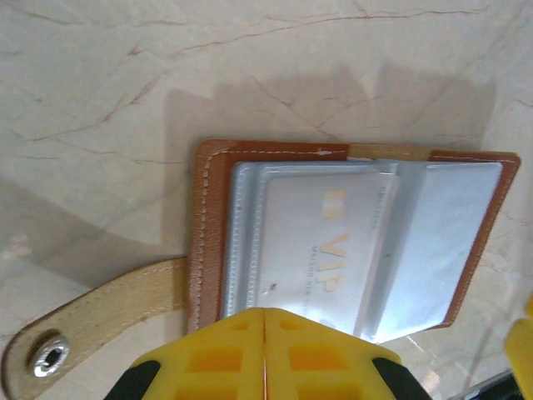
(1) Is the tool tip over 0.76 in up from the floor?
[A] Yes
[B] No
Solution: A
